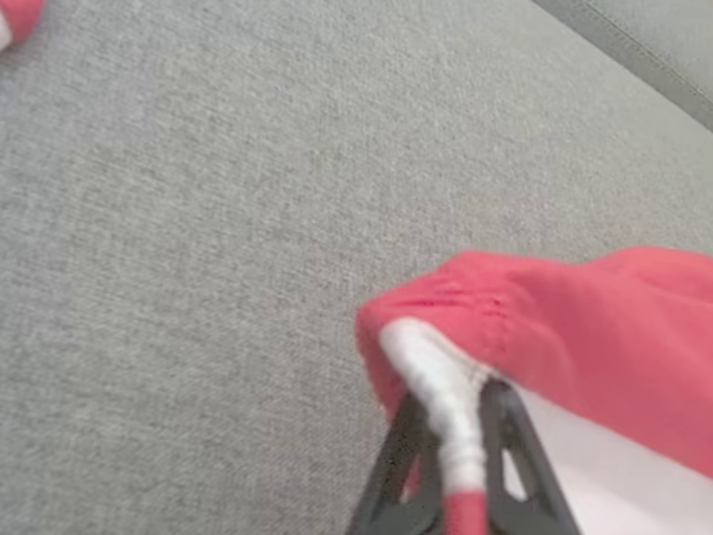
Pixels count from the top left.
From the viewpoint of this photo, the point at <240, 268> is 17.3 centimeters away.
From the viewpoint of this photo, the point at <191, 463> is 14.3 centimeters away.
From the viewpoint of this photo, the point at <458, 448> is 7.9 centimeters away.
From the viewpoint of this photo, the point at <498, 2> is 35.7 centimeters away.
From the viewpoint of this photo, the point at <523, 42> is 34.4 centimeters away.
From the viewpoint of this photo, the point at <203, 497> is 14.1 centimeters away.
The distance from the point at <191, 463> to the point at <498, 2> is 28.5 centimeters.
